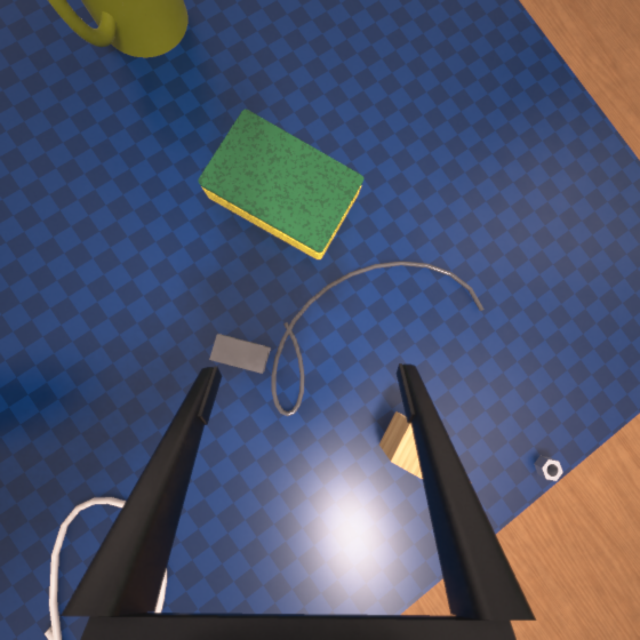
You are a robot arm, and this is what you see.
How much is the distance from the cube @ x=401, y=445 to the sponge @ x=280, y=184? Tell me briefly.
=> Taking depth into account, the cube @ x=401, y=445 and the sponge @ x=280, y=184 are 221 mm apart.
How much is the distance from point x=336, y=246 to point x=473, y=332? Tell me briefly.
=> Taking depth into account, point x=336, y=246 and point x=473, y=332 are 145 mm apart.
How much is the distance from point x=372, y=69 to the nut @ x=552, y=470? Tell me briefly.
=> Taking depth into account, point x=372, y=69 and the nut @ x=552, y=470 are 397 mm apart.
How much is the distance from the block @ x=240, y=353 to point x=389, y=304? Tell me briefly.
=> Taking depth into account, the block @ x=240, y=353 and point x=389, y=304 are 133 mm apart.
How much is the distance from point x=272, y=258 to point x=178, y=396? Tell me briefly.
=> Taking depth into account, point x=272, y=258 and point x=178, y=396 are 139 mm apart.
